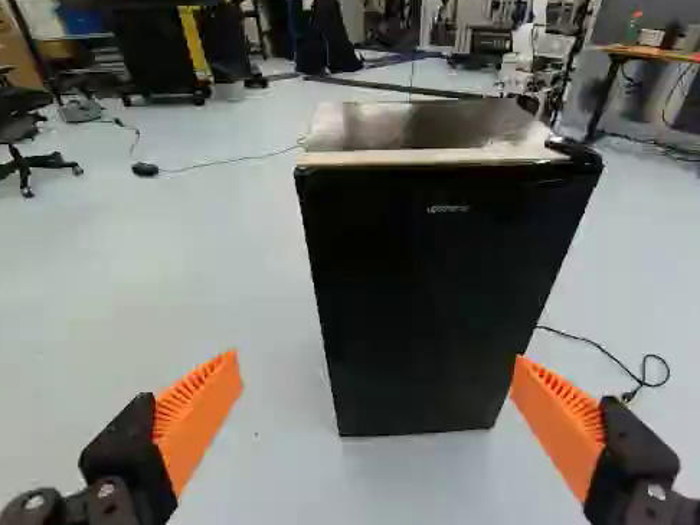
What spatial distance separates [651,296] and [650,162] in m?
1.86

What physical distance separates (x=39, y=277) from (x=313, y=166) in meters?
1.87

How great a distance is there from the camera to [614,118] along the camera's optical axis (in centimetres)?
304.1

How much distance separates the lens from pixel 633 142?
2961 mm

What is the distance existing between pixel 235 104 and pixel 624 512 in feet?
16.59

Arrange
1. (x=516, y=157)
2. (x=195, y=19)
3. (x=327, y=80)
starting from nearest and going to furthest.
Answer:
(x=516, y=157) < (x=195, y=19) < (x=327, y=80)

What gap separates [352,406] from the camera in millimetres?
893

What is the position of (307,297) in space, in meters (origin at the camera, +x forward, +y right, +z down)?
(1.512, -0.183, 0.158)

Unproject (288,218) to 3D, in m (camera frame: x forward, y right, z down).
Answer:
(2.097, -0.358, -0.253)

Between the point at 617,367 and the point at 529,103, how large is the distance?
2.39 metres

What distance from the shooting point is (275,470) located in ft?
3.05

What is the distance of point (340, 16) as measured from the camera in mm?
5686

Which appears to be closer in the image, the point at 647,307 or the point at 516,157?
the point at 516,157

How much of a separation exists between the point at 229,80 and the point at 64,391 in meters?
4.21

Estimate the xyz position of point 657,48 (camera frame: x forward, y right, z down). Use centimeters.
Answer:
(240.5, 226.7, -158.4)

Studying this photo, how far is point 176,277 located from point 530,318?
61.03 inches

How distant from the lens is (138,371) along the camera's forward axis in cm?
124.2

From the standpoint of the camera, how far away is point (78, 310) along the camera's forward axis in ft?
5.02

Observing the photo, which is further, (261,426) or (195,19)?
(195,19)

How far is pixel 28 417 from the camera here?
1118 mm

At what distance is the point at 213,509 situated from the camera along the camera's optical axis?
0.86 m

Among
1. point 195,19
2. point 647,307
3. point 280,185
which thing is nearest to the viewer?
point 647,307

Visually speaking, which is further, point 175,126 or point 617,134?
point 175,126
